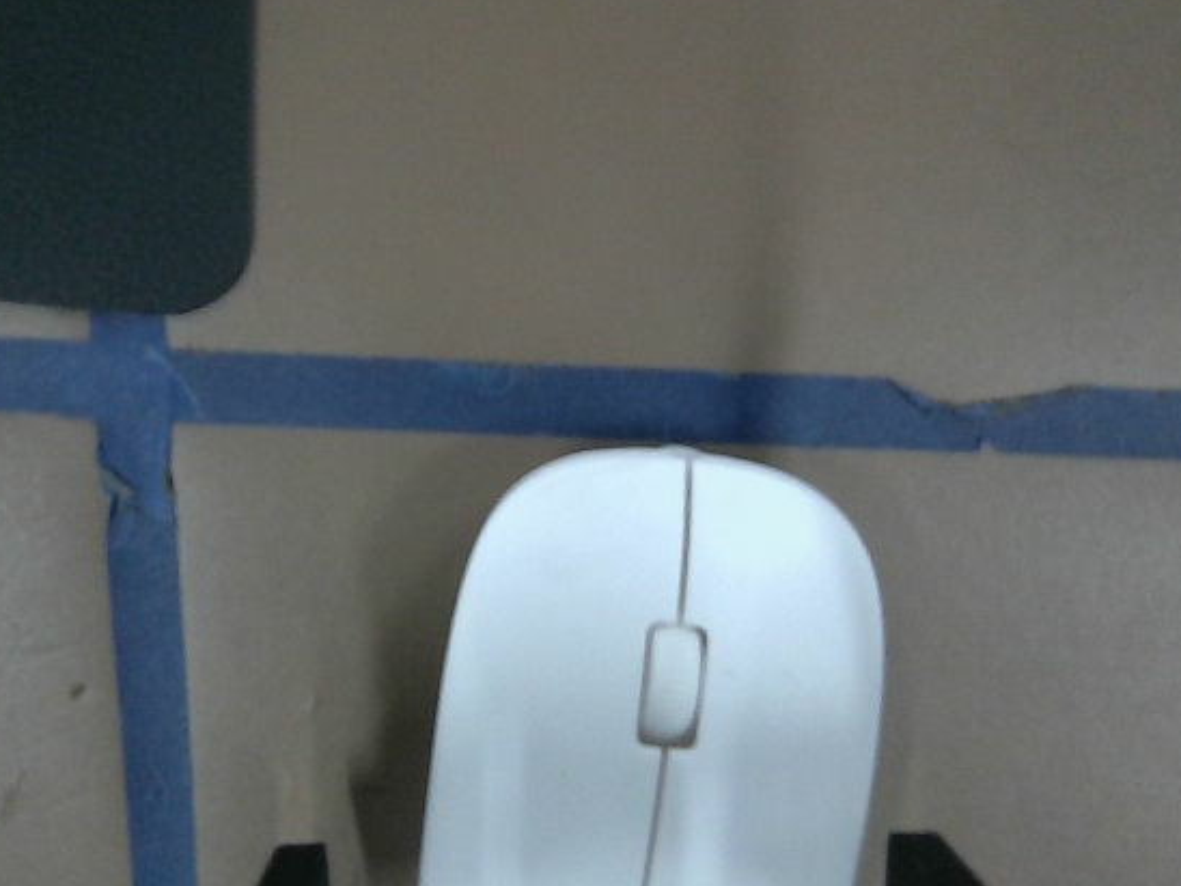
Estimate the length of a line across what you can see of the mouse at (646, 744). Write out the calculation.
Actual size: about 5.7 cm
Opposite edges: (436, 724), (873, 767)
Size in the image = sqrt((873 - 436)^2 + (767 - 724)^2) = 439 px
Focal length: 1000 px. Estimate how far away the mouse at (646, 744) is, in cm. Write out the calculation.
Depth = focal length * actual size / size in the image = 1000 * 5.7 / 439 = 13.0 cm
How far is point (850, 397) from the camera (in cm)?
13.8
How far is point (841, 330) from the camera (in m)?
0.135
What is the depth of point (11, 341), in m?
0.133
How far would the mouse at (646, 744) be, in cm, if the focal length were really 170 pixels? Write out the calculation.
Depth = focal length * actual size / size in the image = 170 * 5.7 / 439 = 2.2 cm
